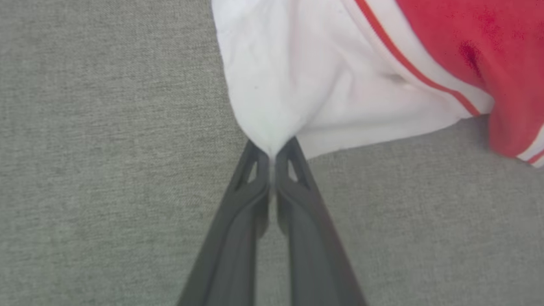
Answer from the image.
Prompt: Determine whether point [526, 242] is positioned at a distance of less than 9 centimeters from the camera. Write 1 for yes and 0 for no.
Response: 0

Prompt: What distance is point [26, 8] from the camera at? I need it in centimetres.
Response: 15.3 centimeters

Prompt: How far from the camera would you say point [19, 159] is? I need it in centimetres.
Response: 14.5 centimeters

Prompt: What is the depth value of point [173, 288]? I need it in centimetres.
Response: 14.5 centimeters

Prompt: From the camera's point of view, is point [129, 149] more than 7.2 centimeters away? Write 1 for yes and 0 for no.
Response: 1

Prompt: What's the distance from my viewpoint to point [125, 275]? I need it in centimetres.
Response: 14.4 centimeters

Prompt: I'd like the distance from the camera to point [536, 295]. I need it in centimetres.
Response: 15.6 centimeters

